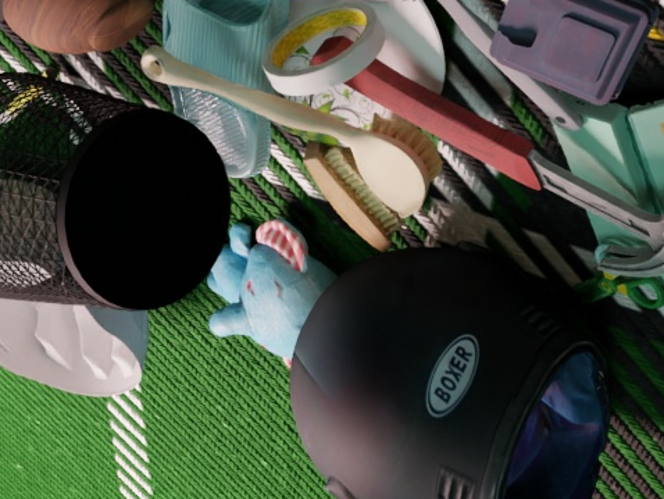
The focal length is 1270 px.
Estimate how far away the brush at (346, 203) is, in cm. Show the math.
Opposite edges: (307, 144), (391, 244)
Actual size across the view ≈ 11.5 cm
Size in the image = √((391 − 307)² + (244 − 144)²) = 131 px
Depth = focal length × actual size ÷ size in the image = 1270 × 11.5 ÷ 131 = 111.5 cm
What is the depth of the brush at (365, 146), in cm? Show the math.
Opposite edges: (151, 46), (426, 196)
Actual size across the view ≈ 24.4 cm
Size in the image = √((426 − 151)² + (196 − 46)²) = 313 px
Depth = focal length × actual size ÷ size in the image = 1270 × 24.4 ÷ 313 = 99.0 cm
